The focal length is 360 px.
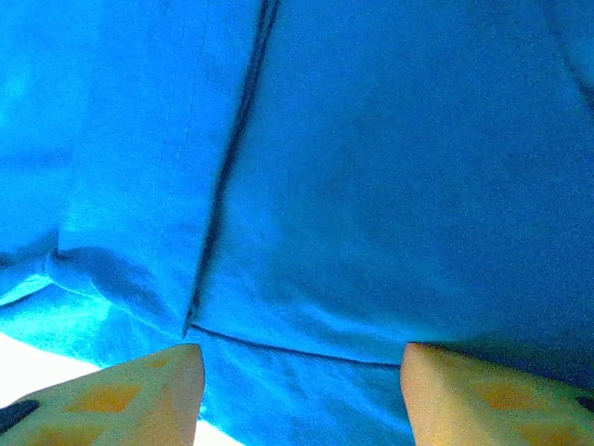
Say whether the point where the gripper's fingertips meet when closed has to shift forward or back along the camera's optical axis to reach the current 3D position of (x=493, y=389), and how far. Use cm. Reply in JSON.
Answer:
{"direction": "back", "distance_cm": 2.3}

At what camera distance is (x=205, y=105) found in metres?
0.090

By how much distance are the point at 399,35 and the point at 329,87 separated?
0.016 meters

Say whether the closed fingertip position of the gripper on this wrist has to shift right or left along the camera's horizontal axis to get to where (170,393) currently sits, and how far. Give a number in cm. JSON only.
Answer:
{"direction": "left", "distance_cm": 2.7}

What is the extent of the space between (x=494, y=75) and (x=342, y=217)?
0.040m

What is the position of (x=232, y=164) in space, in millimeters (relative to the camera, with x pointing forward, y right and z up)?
(95, -17, 16)

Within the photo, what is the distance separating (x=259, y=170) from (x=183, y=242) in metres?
0.037

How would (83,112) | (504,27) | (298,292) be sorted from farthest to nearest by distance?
(83,112)
(298,292)
(504,27)

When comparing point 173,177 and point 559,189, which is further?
point 173,177

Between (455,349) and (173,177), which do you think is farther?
(173,177)

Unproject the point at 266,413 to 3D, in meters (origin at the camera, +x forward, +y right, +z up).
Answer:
(0.126, -0.011, -0.065)

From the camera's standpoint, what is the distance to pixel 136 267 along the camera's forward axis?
0.126 metres

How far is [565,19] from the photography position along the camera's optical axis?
2.16 inches

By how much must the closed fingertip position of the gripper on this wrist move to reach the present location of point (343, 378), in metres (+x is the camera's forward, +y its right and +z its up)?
(0.011, 0.012, -0.009)

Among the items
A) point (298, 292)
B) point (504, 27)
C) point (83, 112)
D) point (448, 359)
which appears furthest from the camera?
point (83, 112)

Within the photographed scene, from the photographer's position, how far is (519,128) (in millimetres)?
62

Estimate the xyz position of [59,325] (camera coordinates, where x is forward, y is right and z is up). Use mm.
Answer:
(187, -124, -52)

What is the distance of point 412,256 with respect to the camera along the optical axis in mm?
80

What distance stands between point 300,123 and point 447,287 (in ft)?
0.159

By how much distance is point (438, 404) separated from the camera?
0.235 ft

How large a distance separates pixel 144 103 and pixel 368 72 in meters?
0.063

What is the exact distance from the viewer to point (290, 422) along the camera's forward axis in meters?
0.122

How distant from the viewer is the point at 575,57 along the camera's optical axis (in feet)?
0.183

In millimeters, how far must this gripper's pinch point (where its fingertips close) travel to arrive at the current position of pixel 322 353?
13

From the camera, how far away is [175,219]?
0.358ft

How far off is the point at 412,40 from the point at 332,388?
92mm

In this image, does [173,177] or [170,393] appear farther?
[173,177]
